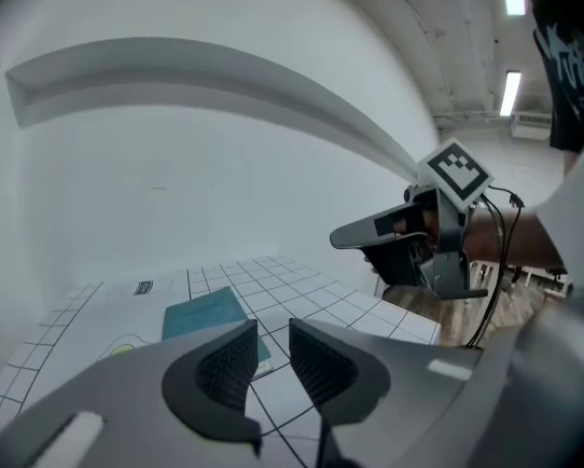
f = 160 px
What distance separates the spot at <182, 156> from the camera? Roughly 0.43 m
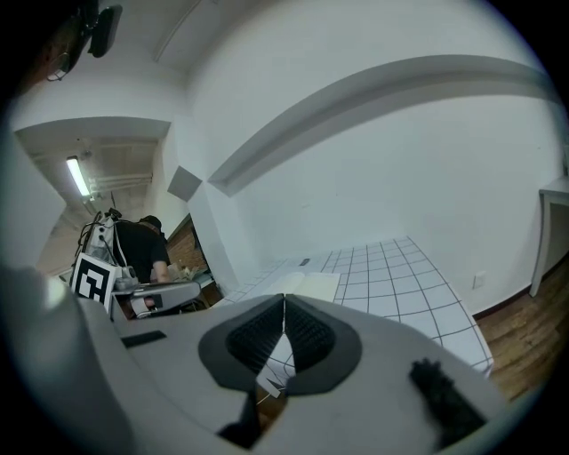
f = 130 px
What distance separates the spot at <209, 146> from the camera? Roughly 0.78 m
